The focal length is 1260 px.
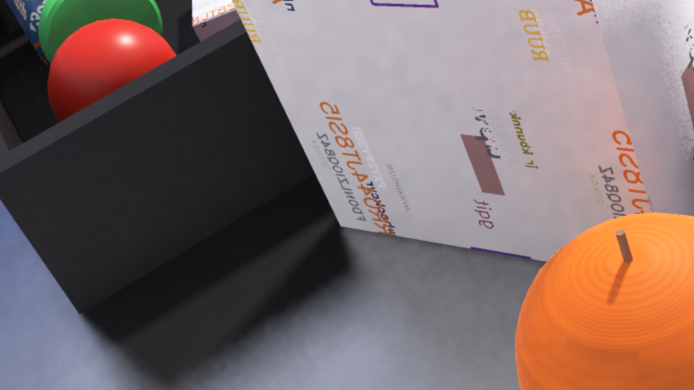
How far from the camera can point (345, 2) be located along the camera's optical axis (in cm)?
40.9

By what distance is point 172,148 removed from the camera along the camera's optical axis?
0.51 metres

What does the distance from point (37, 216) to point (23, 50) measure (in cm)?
26.1

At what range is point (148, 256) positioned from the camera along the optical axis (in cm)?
52.5

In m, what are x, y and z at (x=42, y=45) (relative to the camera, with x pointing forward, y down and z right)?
(0.627, -0.074, -0.151)

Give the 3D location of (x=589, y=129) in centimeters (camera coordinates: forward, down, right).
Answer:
(38.8, -2.0, 7.5)

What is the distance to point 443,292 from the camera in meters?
0.46

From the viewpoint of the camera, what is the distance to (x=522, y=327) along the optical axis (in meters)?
0.35

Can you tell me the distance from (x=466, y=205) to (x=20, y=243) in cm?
23.4

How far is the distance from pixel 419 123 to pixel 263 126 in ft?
0.35

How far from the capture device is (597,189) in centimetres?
40.6

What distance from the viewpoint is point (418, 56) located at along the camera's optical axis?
408 millimetres

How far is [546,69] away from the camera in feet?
1.25

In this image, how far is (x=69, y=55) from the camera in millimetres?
566

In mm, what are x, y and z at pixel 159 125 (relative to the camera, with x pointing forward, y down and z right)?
(499, -28, -74)

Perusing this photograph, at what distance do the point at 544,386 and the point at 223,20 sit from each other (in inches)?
13.26
